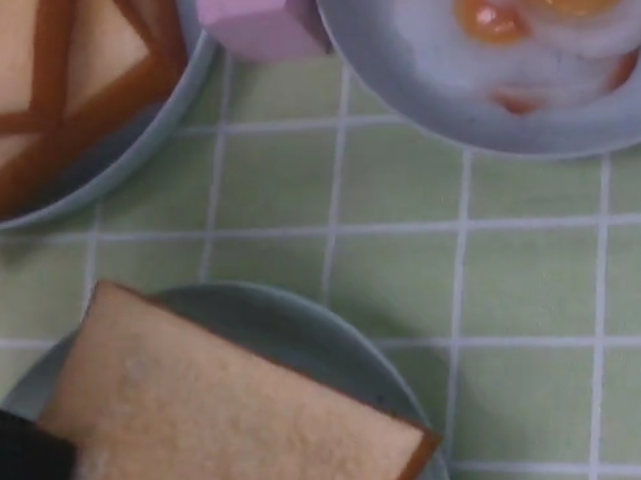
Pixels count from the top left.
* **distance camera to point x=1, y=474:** 36 centimetres.
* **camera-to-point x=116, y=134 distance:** 46 centimetres.
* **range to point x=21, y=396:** 43 centimetres.
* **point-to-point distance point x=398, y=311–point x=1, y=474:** 13 centimetres.
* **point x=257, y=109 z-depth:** 45 centimetres.
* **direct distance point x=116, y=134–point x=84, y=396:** 12 centimetres.
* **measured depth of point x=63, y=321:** 46 centimetres.
